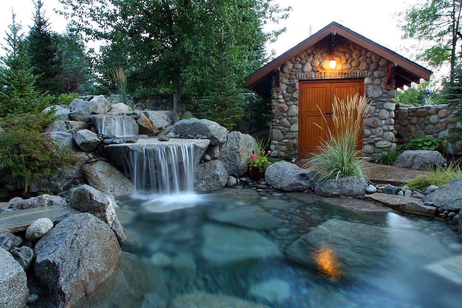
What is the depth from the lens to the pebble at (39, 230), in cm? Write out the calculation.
Opposite edges: (25, 238), (51, 219)
True size across the view ≈ 27.4 cm
Size in pixels = √((51 - 25)² + (238 - 219)²) = 32 px
Focal length ≈ 270 px
Depth = focal length × true size / size in pixels = 270 × 27.4 / 32 = 231.2 cm
